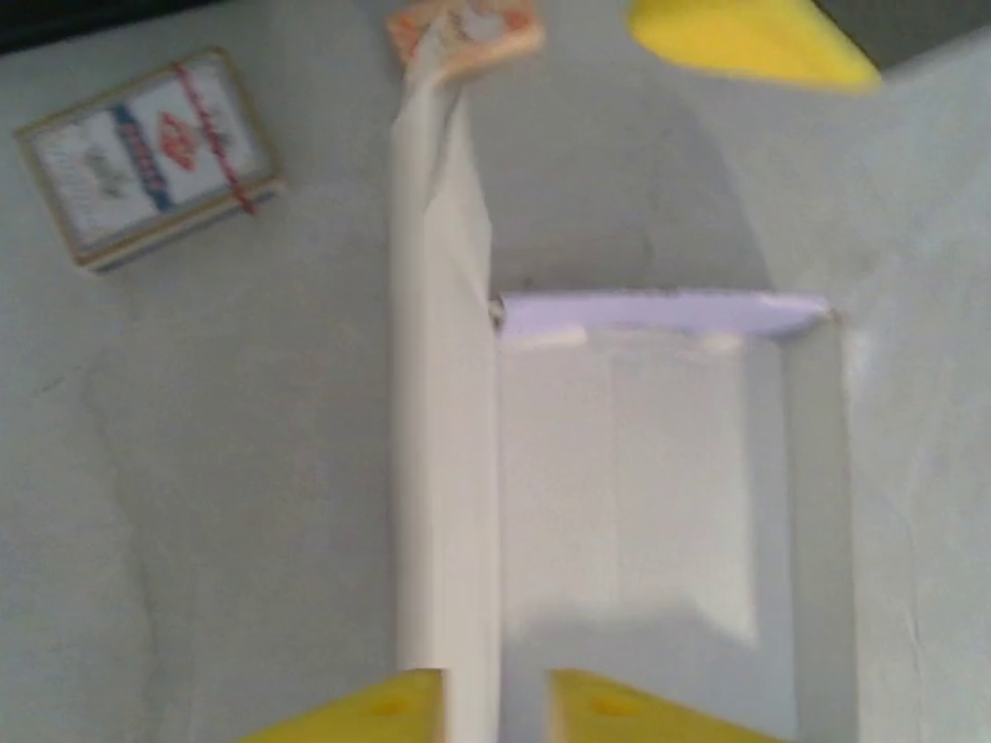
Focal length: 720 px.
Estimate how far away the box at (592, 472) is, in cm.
31.2
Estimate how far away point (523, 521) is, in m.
0.30
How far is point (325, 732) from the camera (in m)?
0.07
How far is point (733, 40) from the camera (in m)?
0.11
